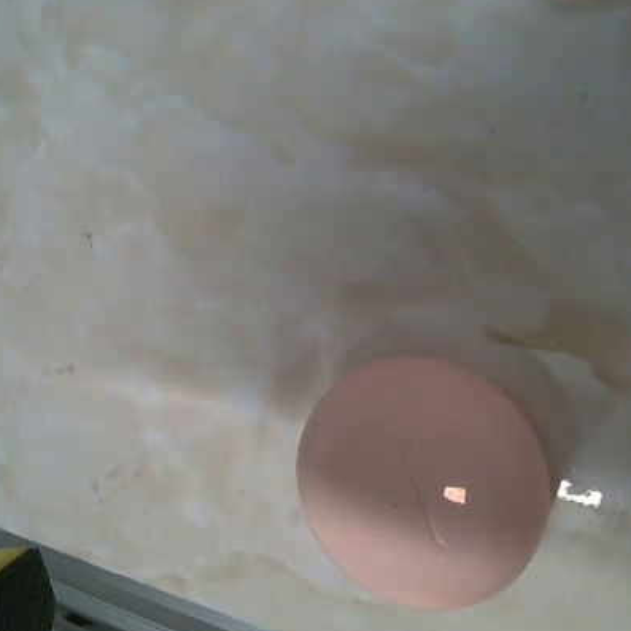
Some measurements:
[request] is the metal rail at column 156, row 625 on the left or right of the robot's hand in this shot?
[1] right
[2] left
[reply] 2
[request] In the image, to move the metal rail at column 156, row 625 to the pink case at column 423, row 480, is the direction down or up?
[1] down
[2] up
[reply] 2
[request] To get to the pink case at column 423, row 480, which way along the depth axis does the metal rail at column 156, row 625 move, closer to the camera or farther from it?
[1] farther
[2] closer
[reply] 2
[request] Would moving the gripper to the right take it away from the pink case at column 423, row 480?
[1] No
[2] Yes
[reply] 1
